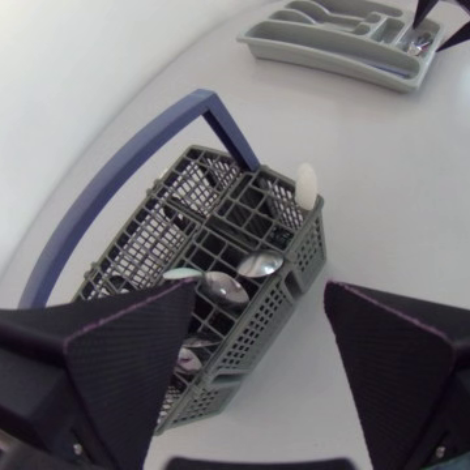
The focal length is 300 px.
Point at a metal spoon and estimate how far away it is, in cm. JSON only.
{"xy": [261, 263], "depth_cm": 19.1}
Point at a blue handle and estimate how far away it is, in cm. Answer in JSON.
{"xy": [200, 103], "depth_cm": 16.9}
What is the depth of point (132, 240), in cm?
24.2
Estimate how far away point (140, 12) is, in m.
0.530
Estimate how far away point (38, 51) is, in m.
0.385
